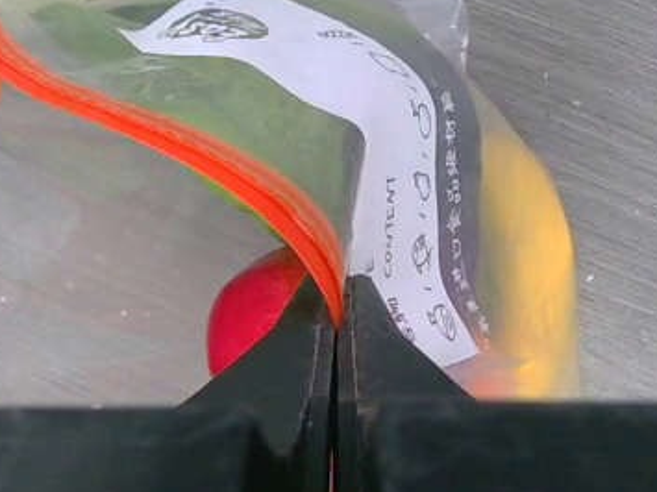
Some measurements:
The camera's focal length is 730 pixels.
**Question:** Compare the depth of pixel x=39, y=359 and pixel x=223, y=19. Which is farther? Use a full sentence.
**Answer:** Comparing pixel x=39, y=359 with pixel x=223, y=19, the object at greater depth is pixel x=39, y=359.

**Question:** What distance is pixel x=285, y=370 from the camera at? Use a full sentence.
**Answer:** From the lens, pixel x=285, y=370 is about 94 mm away.

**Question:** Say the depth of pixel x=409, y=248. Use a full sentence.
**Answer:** Looking through the camera, pixel x=409, y=248 is about 168 mm away.

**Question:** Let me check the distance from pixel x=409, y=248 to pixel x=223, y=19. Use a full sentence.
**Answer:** A string stretched from pixel x=409, y=248 to pixel x=223, y=19 would measure 73 mm.

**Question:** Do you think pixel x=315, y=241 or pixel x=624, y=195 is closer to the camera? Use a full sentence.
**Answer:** Measured from the camera, the closer of pixel x=315, y=241 and pixel x=624, y=195 is pixel x=315, y=241.

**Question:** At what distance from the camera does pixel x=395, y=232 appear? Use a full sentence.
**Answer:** From the viewpoint of this photo, pixel x=395, y=232 is 166 mm away.

